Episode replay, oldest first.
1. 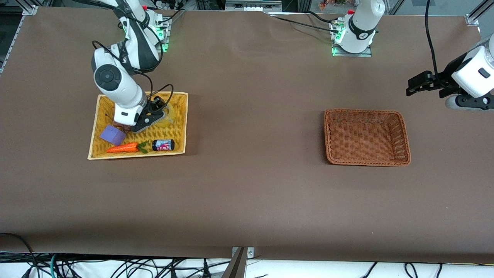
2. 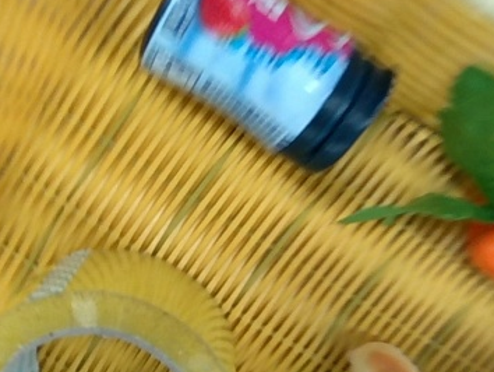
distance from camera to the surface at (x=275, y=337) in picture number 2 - 25.0 centimetres.
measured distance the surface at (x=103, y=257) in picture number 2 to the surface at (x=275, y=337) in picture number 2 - 8.8 centimetres.
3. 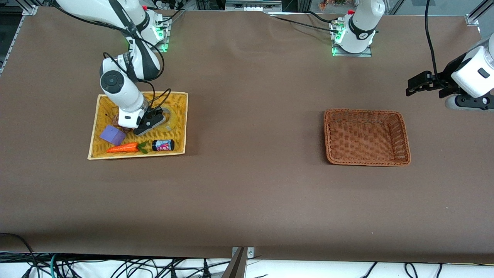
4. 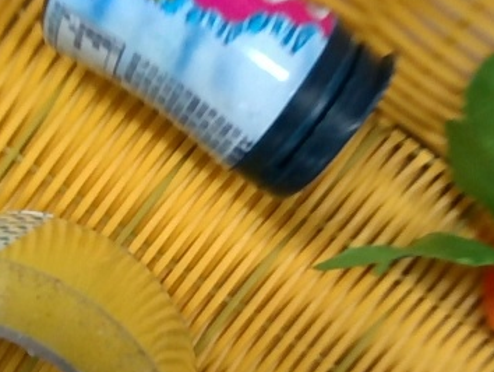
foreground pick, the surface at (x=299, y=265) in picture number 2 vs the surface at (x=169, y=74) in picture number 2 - The surface at (x=169, y=74) in picture number 2.
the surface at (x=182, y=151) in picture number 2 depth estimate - 23.2 centimetres.
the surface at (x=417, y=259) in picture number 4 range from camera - 18.6 centimetres.
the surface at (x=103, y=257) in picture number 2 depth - 22.2 centimetres.
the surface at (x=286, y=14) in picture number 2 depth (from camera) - 18.5 centimetres.
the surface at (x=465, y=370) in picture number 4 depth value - 19.1 centimetres.
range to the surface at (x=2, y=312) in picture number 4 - 10.6 centimetres.
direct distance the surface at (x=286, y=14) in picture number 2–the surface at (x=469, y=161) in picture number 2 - 9.6 centimetres.
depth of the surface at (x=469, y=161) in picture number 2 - 22.3 centimetres.
